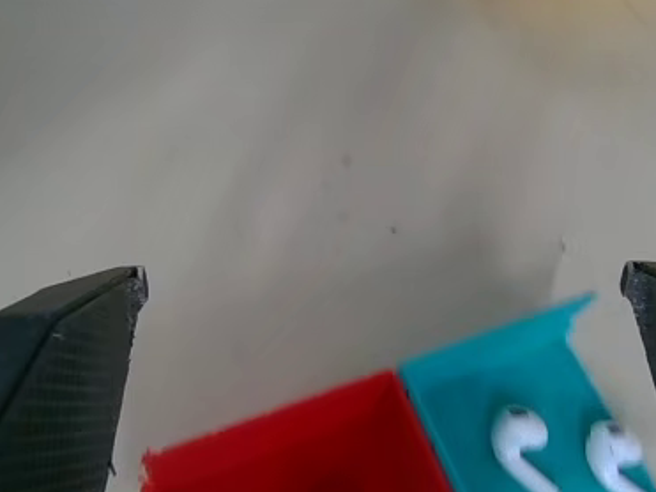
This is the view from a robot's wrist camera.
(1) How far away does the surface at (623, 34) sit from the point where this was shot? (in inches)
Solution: 13.6
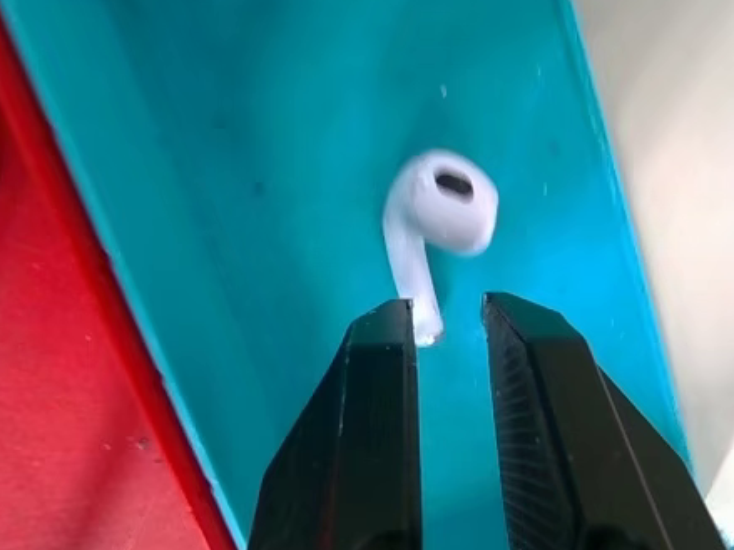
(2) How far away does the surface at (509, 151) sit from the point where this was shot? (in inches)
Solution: 5.2
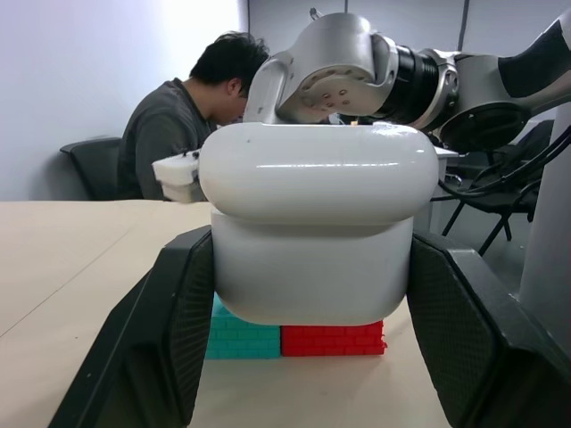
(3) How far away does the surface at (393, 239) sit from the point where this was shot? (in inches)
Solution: 3.3
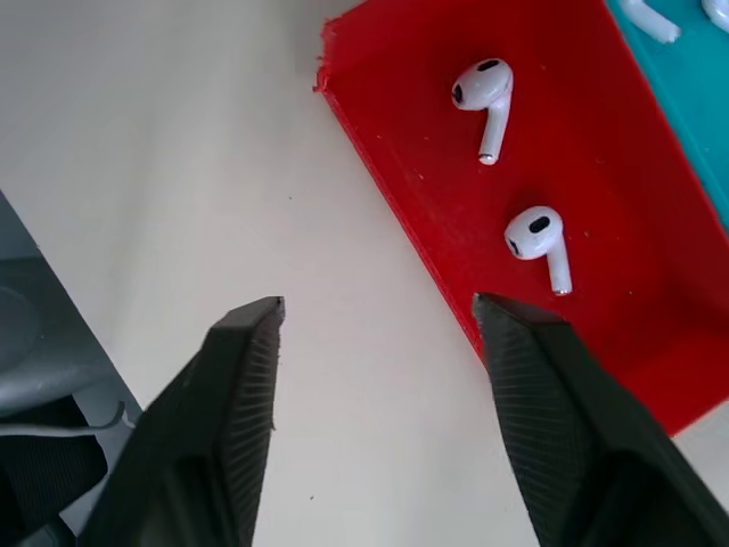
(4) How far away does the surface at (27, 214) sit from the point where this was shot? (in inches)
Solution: 7.9
